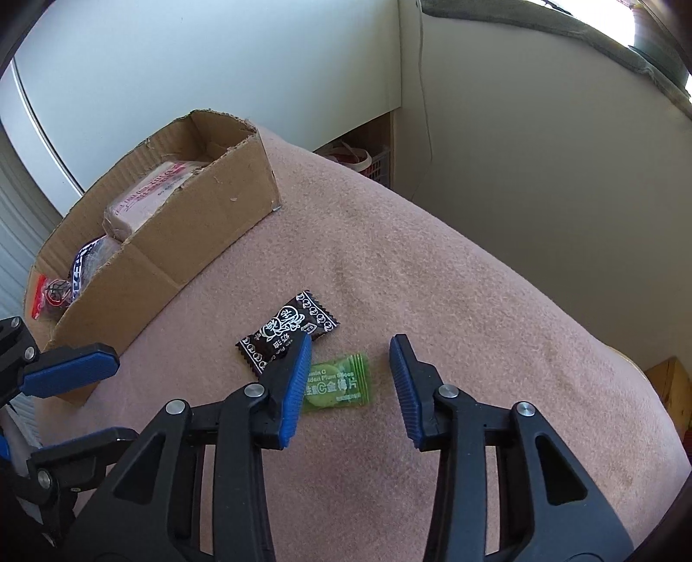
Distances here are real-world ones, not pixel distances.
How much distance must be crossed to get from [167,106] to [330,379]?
1.170 ft

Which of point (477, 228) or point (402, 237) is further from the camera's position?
point (477, 228)

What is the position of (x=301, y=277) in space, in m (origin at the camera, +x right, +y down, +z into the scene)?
(-0.027, 0.002, 0.155)

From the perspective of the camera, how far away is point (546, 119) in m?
0.297

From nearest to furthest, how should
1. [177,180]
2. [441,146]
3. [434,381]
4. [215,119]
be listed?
[434,381]
[177,180]
[215,119]
[441,146]

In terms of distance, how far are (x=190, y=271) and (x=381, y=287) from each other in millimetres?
125

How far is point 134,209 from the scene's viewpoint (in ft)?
0.440

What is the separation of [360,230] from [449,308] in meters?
0.073

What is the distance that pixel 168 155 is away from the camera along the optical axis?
0.736 feet

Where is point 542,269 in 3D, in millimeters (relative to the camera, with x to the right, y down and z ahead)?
(436, -10, 481)

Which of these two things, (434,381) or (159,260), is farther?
(159,260)

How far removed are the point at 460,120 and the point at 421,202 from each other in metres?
0.272

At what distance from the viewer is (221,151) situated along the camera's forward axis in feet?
0.721

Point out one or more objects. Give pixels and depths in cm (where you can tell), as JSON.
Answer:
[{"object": "black candy packet", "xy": [288, 331]}, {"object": "green candy packet", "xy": [335, 383], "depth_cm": 11.7}, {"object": "pink-covered counter", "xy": [476, 303], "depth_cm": 13.3}, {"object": "cardboard box", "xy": [208, 208], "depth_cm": 14.1}]

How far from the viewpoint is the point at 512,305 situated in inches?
5.08

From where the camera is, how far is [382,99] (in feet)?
1.599

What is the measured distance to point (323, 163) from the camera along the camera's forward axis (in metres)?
0.213

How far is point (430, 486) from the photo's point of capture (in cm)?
8.8
